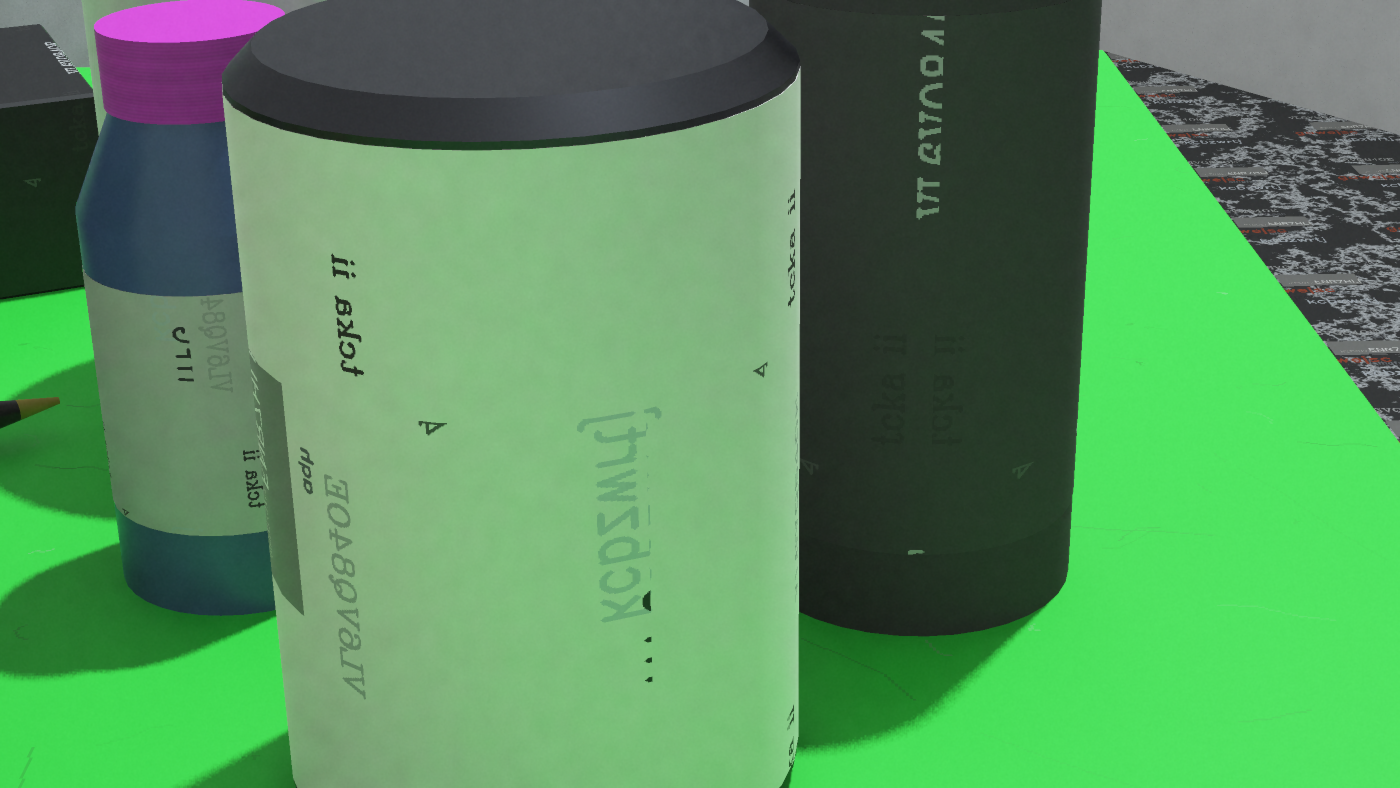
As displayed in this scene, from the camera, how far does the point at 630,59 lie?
263mm

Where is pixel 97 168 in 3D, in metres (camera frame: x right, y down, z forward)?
(-0.096, -0.036, 0.346)

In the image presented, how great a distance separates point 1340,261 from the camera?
10.614ft

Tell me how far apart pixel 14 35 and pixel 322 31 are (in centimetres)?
30.5

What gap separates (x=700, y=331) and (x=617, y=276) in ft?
0.048

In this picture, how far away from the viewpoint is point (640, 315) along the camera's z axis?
25.8cm

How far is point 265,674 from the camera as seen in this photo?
346 millimetres

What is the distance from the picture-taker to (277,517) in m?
0.285

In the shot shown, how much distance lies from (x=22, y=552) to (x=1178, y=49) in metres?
4.072

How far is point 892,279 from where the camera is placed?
330 millimetres

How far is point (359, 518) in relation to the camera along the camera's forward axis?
0.884 feet

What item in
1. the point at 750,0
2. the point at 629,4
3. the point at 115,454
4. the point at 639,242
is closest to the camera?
the point at 639,242

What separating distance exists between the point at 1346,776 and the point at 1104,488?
0.326 ft

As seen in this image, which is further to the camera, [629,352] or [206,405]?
[206,405]

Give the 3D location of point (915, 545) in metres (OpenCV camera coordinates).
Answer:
(0.035, 0.024, 0.347)

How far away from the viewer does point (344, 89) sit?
252mm

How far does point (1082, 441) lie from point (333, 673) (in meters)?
0.189

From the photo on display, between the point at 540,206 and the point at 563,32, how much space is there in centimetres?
3.7

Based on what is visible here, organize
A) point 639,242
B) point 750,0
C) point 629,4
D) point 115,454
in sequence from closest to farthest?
1. point 639,242
2. point 629,4
3. point 750,0
4. point 115,454

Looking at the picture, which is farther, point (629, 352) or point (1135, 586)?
point (1135, 586)

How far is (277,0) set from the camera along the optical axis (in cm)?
38.2

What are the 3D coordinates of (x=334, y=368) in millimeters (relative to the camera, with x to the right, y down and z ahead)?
(-44, -3, 263)
